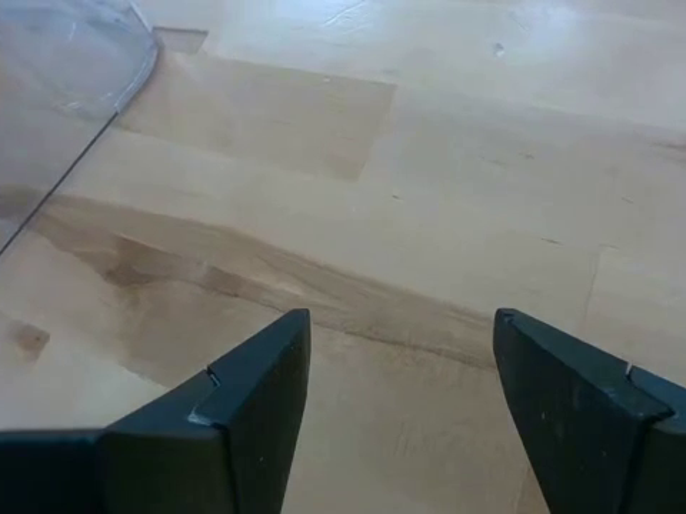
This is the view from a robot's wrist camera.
distance camera the tub @ column 73, row 54
Report lengths in metres.
Answer: 0.225 m
Looking at the image, how far left or right of the fingertips is the tub @ column 73, row 54? Report lengths in metres.
Answer: Left 0.155 m
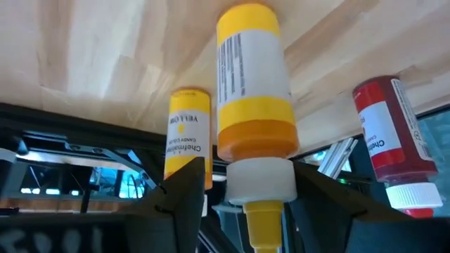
distance camera the yellow bottle @ column 254, row 105
Report lengths in metres.
Answer: 0.089 m
Looking at the image, how far left or right of the fingertips is the red bottle @ column 390, row 137? Report lengths in metres.
Answer: Right 0.103 m
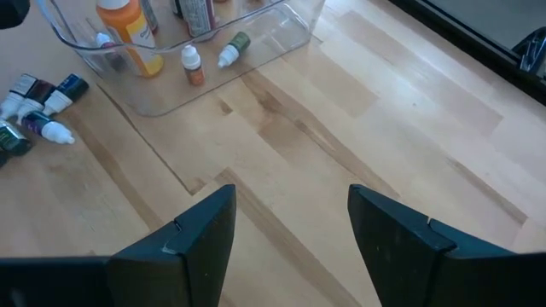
distance camera the upright orange bottle @ column 128, row 31
Report lengths in metres.
Answer: 0.245 m
Looking at the image, how far left or right of the fingertips is the upright orange bottle @ column 128, row 31? Report lengths in metres.
Answer: Left 0.139 m
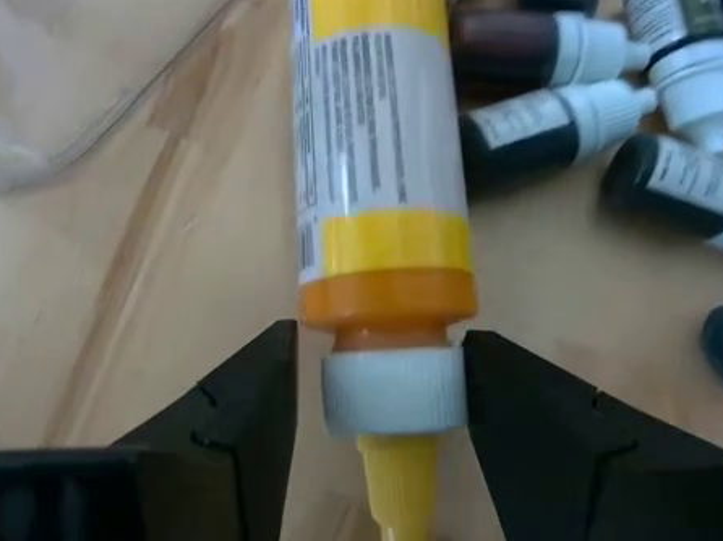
distance camera the yellow food coloring bottle @ column 373, row 136
Report lengths in metres.
Answer: 0.095 m
Looking at the image, how far left or right of the fingertips is the yellow food coloring bottle @ column 373, row 136? Report lengths in metres.
Answer: Left 0.003 m
